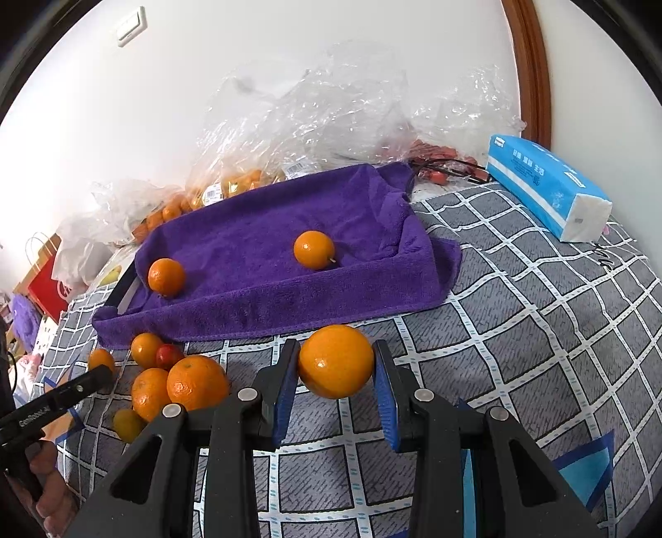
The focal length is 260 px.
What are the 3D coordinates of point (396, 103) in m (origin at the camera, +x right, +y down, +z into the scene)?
(0.075, -0.220, 0.252)

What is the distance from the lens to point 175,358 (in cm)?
15.8

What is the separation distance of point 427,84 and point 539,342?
0.469 m

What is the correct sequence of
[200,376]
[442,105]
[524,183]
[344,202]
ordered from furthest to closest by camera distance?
[442,105]
[344,202]
[524,183]
[200,376]

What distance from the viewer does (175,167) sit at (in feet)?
1.421

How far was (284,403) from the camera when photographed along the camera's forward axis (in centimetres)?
7.7

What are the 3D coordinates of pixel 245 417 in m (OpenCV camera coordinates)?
(-0.027, 0.041, 0.066)

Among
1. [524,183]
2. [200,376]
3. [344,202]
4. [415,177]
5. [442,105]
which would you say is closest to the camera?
[200,376]

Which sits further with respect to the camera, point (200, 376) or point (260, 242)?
point (260, 242)

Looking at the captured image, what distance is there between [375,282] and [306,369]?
77 millimetres

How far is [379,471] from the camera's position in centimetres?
9.4

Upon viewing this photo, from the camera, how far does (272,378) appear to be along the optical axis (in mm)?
85

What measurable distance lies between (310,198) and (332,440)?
277mm

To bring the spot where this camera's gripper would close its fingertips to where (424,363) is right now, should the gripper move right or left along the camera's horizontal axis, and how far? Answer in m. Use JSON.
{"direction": "right", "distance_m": 0.050}

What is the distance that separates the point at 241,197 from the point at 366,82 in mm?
220

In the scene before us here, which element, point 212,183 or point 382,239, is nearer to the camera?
point 382,239

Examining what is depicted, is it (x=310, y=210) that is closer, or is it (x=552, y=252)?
(x=552, y=252)

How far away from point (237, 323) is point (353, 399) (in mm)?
95

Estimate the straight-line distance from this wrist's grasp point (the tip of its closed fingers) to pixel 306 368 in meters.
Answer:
0.033

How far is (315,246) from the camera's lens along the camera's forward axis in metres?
0.198

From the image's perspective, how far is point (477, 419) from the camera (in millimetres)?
64

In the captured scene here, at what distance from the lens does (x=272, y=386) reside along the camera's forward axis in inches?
3.17

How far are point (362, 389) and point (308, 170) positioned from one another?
316mm

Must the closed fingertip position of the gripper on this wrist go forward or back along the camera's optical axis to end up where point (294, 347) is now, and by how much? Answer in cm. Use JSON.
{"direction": "back", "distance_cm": 2.3}

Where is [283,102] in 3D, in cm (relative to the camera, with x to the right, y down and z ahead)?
(-8.7, -30.1, 34.4)

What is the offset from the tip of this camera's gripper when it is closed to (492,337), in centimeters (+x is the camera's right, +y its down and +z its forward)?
(9.3, -0.3, 0.1)

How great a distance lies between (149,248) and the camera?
283 millimetres
